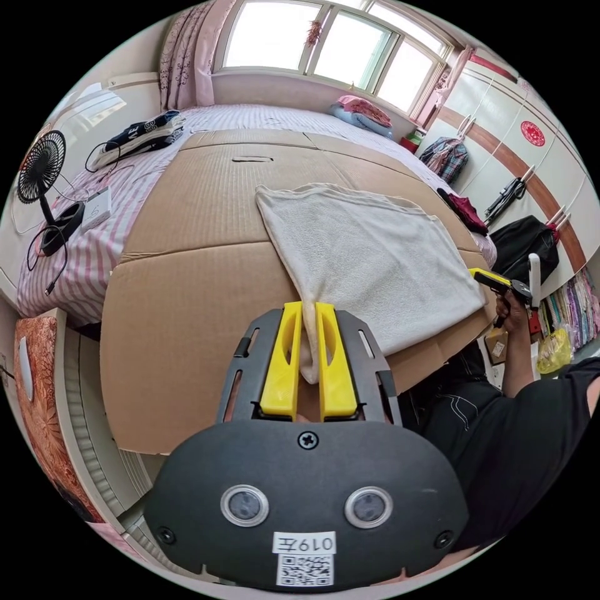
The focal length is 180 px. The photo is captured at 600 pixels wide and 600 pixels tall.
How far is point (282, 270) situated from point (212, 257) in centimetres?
13.1

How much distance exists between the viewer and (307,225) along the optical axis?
1.170 feet

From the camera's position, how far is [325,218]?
378 millimetres

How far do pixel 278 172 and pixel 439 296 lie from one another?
0.597 meters

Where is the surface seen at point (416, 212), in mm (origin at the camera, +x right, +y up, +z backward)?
(436, 349, -542)

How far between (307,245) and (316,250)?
0.065 feet

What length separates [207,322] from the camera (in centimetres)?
24.0

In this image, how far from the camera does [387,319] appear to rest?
0.993 ft

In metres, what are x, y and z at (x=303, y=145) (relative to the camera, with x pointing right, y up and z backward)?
(0.000, 0.759, -0.645)

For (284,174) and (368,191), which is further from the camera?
(368,191)

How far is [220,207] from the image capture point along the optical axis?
1.133 ft

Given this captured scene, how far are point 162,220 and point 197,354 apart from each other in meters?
0.322

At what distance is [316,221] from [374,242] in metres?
0.146

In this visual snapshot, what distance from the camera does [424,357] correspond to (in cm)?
30.6

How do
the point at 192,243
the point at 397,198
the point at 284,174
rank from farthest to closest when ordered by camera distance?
1. the point at 397,198
2. the point at 284,174
3. the point at 192,243

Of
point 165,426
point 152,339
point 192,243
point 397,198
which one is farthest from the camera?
point 397,198

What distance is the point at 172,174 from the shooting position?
0.381 metres

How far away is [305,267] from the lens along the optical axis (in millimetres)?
302

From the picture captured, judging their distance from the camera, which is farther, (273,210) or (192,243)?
(273,210)

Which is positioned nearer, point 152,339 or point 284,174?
point 152,339

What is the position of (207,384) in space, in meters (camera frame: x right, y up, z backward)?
(-0.131, -0.110, -0.206)

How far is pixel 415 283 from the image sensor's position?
0.369 metres

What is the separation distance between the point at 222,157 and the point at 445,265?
0.853 m
